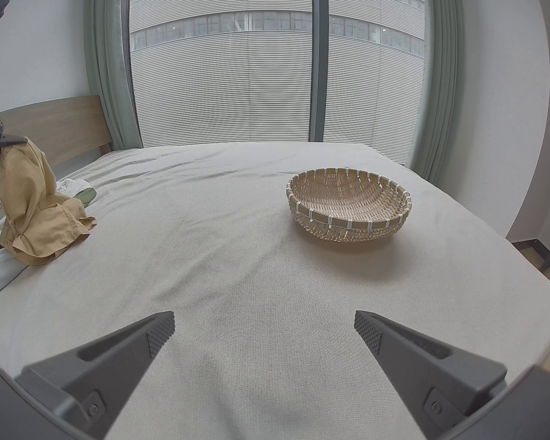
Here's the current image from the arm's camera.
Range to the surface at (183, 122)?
128.6 centimetres
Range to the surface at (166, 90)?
114.8 centimetres
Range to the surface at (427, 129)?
113.8 centimetres
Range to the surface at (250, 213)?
46.3 centimetres
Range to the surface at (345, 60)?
104.7 centimetres
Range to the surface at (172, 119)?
126.7 centimetres
